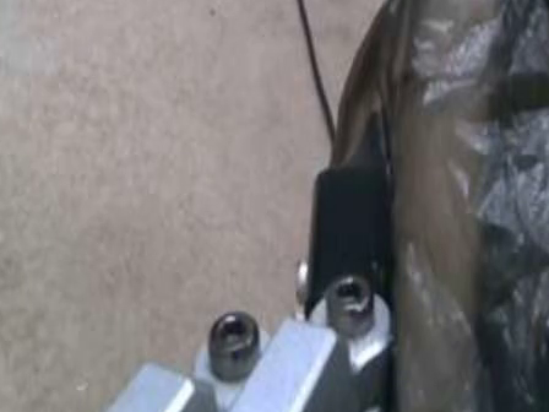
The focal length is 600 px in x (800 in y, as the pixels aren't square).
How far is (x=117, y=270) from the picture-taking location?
0.558 metres

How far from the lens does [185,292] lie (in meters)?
0.553

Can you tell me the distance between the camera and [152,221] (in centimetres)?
58.7

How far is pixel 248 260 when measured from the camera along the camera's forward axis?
0.568 meters
